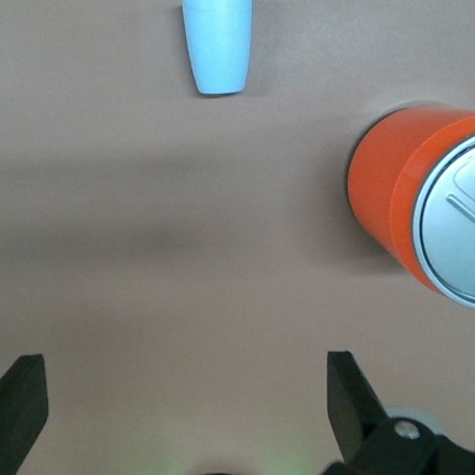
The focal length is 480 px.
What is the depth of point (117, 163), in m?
0.60
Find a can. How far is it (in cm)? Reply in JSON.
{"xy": [474, 209], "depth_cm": 39.5}
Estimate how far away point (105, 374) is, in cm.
66.4
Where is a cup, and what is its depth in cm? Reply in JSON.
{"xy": [218, 42], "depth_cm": 50.6}
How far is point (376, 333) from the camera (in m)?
0.64
